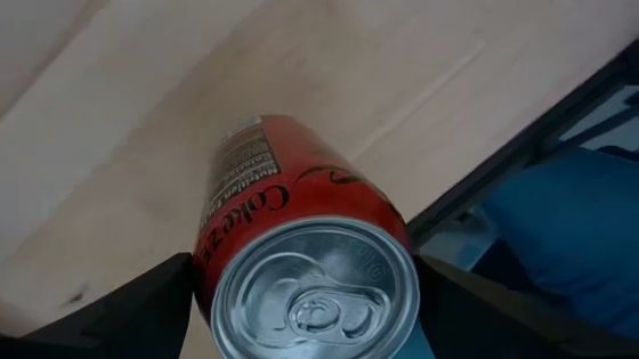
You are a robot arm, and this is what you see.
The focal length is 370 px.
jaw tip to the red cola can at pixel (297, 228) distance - 3 cm
